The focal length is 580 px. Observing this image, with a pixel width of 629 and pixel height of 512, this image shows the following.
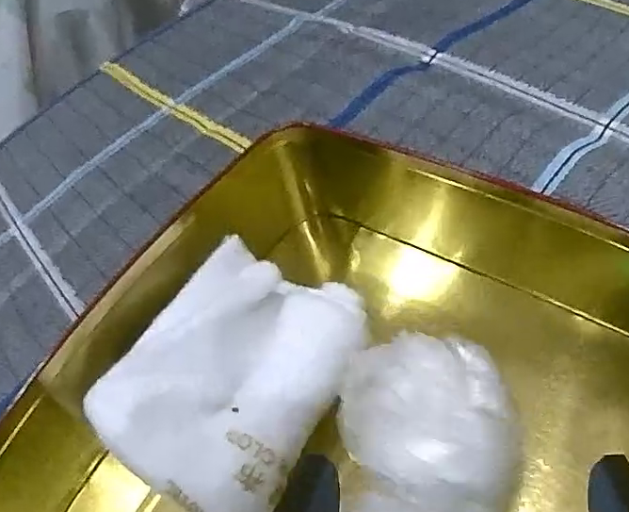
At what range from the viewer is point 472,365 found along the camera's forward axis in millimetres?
145

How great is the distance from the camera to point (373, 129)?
262 millimetres

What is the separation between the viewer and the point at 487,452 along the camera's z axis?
0.127 metres

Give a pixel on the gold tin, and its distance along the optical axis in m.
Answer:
(560, 283), 0.169 m

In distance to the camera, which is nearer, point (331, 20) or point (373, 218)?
point (373, 218)

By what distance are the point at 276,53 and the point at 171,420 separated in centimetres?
24.3

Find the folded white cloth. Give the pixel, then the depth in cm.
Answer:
(225, 382), 16.1 cm

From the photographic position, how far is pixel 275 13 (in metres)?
0.373

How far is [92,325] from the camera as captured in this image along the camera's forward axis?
165 mm

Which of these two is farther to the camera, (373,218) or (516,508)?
(373,218)

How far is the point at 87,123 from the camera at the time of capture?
337 millimetres

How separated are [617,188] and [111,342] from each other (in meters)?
0.193

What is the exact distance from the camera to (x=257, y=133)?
11.15 inches

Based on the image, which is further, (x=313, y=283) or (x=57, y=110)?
(x=57, y=110)

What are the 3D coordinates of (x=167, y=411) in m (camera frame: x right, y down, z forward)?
(-0.043, 0.042, 0.155)

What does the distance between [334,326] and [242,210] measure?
5.8 centimetres

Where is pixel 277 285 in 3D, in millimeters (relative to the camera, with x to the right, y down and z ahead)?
(-11, 9, 175)

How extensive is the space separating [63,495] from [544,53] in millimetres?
295

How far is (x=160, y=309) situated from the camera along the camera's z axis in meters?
0.180
